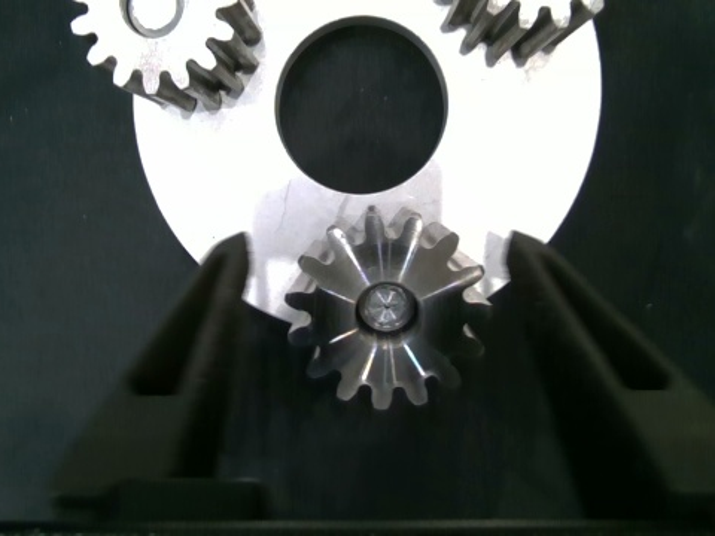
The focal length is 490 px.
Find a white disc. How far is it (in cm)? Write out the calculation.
Position in the image: (496, 185)
Edge pixels: (142, 160), (589, 160)
Size in the image = 589 - 142 = 447 px
Physical size ≈ 13.0 cm
Depth = focal length · physical size / size in the image = 490 · 13.0 / 447 = 14.3 cm
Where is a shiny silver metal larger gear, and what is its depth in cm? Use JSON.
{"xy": [523, 27], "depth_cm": 11.1}
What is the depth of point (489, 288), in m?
0.140
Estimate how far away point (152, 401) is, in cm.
7.6
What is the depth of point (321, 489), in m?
0.164
